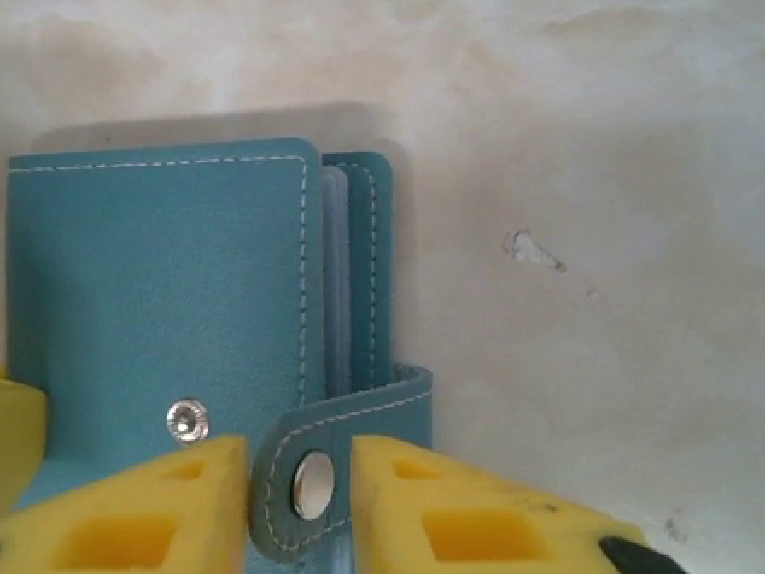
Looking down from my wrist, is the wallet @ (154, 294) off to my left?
Yes.

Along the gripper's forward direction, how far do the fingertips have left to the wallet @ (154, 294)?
3.7 cm.

